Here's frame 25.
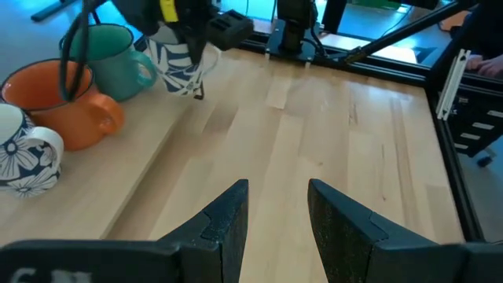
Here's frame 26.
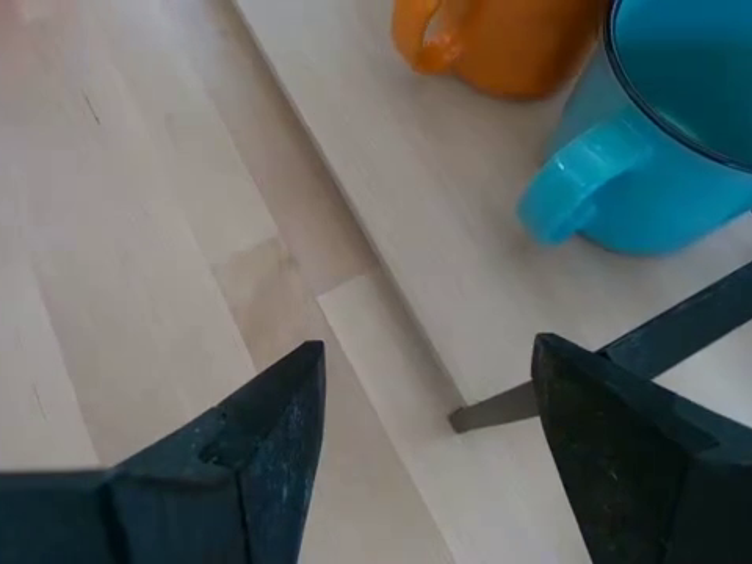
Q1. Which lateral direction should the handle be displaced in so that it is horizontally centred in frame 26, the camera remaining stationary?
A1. Left.

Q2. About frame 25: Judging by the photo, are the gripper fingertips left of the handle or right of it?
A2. Right.

